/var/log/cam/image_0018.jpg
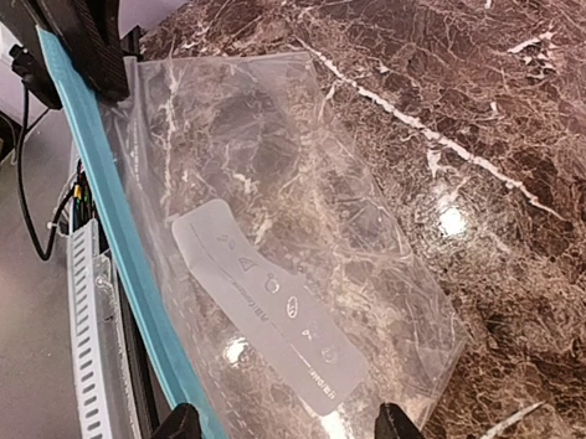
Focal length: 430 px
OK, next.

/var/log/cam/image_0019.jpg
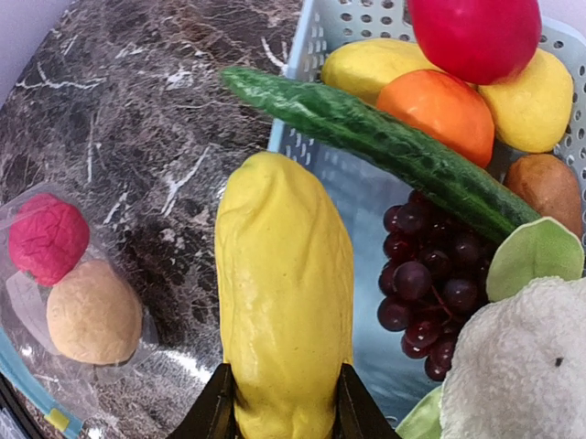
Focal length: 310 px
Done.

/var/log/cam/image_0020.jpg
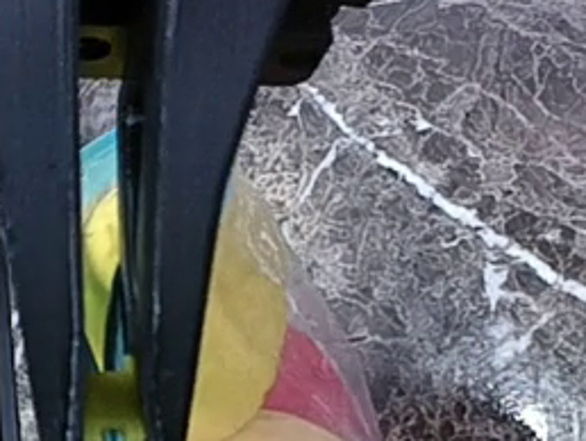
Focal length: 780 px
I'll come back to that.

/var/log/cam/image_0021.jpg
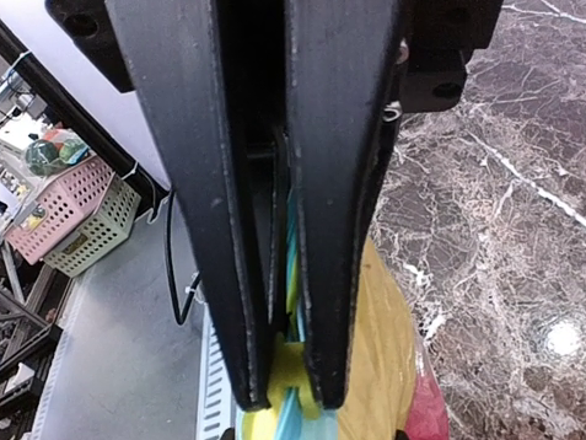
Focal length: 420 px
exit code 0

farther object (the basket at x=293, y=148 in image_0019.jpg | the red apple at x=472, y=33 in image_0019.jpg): The basket.
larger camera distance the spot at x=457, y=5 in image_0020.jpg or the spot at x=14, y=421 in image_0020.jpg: The spot at x=457, y=5 in image_0020.jpg.
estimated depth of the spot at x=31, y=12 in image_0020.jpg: 8.2 cm.
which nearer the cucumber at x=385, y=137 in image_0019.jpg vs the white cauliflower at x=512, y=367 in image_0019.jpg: The white cauliflower.
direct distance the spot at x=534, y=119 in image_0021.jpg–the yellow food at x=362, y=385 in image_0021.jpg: 33.4 cm.
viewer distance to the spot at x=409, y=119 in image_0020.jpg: 35.2 cm.
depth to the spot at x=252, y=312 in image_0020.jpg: 14.3 cm.
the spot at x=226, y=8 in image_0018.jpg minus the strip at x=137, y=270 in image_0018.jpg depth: 37.6 cm.
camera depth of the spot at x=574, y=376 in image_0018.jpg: 16.3 cm.
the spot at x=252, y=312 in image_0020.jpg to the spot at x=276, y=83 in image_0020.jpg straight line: 4.6 cm.
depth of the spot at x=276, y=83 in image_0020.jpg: 15.5 cm.
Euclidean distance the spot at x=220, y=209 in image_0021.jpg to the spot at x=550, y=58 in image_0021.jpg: 44.0 cm.
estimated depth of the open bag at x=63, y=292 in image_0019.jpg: 17.1 cm.
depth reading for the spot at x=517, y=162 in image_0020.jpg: 31.2 cm.
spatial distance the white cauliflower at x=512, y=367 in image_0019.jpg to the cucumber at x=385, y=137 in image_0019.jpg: 11.3 cm.
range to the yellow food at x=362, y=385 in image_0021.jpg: 8.0 cm.
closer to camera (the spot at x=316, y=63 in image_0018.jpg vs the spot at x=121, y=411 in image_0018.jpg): The spot at x=121, y=411 in image_0018.jpg.
